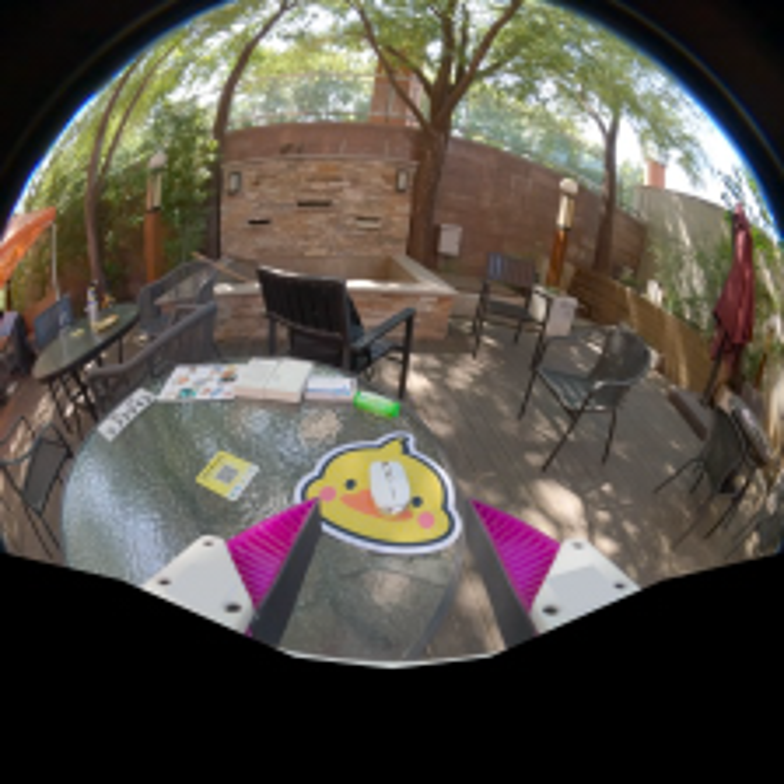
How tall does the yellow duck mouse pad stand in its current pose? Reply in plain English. It stands 29 mm high.
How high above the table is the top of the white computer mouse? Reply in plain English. It reaches 30 mm.
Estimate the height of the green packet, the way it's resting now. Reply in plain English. Its top is 23 mm up.
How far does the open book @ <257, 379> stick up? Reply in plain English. Its top is 29 mm up.
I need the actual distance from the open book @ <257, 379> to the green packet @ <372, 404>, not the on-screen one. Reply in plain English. About 256 mm.
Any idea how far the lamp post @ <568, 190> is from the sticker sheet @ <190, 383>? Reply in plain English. The distance is about 4297 mm.
